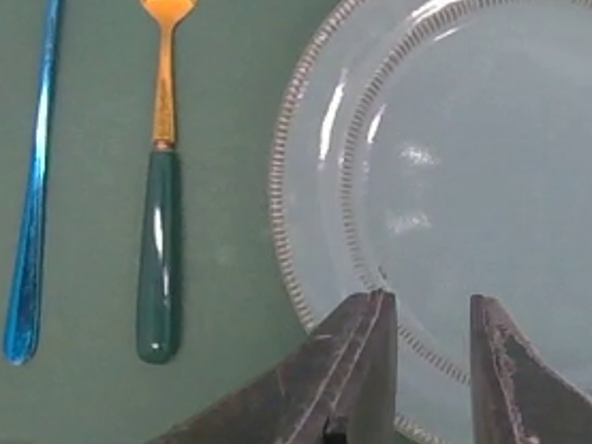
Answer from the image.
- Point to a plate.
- (x=554, y=156)
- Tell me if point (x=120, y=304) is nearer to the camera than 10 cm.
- No.
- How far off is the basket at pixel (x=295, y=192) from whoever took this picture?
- Not in frame.
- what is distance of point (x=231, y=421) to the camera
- About 8.9 cm.
